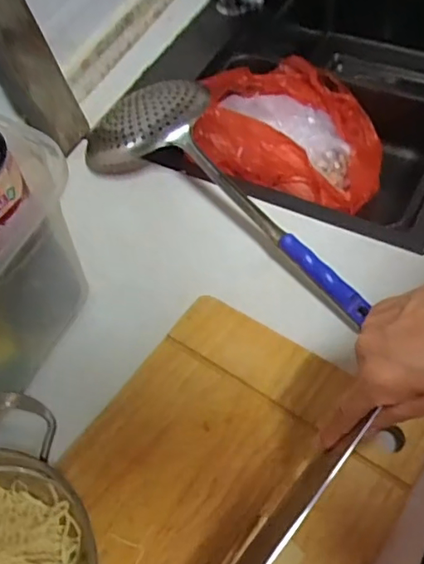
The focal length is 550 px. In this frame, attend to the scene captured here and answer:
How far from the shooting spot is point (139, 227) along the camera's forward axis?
0.627 metres

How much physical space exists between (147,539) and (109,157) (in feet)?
1.388

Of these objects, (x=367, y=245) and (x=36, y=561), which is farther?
(x=367, y=245)

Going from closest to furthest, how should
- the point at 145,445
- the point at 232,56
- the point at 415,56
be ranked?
1. the point at 145,445
2. the point at 232,56
3. the point at 415,56

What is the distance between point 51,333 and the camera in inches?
20.65

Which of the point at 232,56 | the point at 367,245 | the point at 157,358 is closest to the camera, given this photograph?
the point at 157,358

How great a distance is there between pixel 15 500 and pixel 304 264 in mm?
336

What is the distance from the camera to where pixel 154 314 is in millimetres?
562

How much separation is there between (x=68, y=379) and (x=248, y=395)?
0.579ft

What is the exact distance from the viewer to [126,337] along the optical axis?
0.549m

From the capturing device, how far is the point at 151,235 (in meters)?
0.622

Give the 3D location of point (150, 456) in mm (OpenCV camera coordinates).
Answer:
(-52, 149, 461)

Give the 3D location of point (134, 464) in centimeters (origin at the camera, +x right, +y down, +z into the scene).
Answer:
(-6.5, 15.5, 45.6)

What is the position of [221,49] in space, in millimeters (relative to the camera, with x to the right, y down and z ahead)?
(15, -338, 829)

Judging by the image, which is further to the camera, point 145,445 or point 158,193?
point 158,193

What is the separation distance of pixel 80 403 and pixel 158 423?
9.0 centimetres

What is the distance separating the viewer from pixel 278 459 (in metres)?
0.448

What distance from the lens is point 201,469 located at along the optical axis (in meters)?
0.453

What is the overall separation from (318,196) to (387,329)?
1.159 feet

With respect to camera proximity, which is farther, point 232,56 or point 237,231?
point 232,56

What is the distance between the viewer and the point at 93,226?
62.7 cm

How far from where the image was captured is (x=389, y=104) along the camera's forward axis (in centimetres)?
76.2

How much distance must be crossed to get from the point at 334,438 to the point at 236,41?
675 millimetres
